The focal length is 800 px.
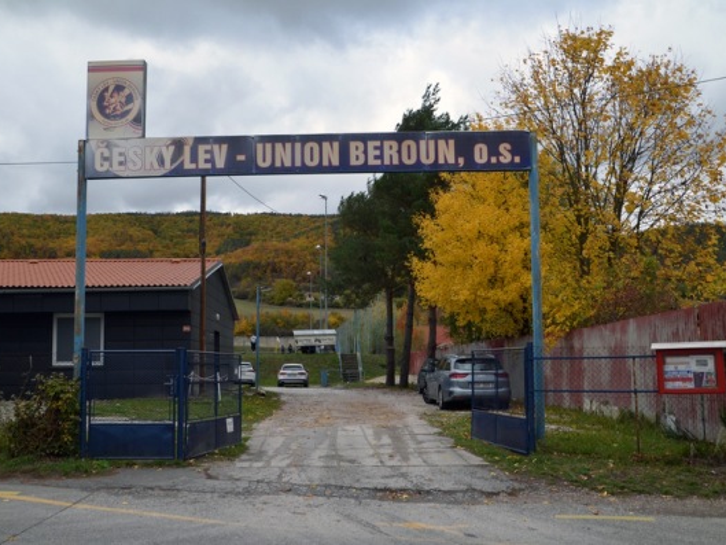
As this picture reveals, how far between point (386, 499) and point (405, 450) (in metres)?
4.20

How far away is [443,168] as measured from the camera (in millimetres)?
14336

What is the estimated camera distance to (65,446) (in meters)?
12.3

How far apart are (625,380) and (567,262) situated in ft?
20.1

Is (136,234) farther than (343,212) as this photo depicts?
Yes

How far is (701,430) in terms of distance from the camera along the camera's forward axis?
1380 cm

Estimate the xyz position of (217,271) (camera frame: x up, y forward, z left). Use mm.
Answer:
(54, 31502, 5741)

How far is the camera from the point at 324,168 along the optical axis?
14.4 m

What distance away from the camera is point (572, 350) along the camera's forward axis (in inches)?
899

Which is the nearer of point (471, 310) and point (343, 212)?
point (471, 310)

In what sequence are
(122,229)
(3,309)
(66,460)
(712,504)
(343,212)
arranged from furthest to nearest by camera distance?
(122,229) > (343,212) > (3,309) > (66,460) > (712,504)

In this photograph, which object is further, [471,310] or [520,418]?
[471,310]

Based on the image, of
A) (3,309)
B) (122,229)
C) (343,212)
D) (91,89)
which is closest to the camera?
(91,89)

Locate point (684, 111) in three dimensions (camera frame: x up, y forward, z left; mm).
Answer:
(4547, 22872, -9090)

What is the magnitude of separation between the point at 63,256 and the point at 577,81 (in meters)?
32.9

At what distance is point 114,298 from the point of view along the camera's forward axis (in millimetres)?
25193

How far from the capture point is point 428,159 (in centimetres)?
1429

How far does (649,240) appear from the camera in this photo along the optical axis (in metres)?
23.5

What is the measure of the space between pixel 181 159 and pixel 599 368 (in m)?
11.8

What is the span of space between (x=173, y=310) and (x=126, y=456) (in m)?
13.5

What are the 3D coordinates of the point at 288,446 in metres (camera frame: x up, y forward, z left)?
(-3.23, 14.81, 1.37)

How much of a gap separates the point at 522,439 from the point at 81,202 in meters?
8.63

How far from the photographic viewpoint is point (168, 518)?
879 centimetres
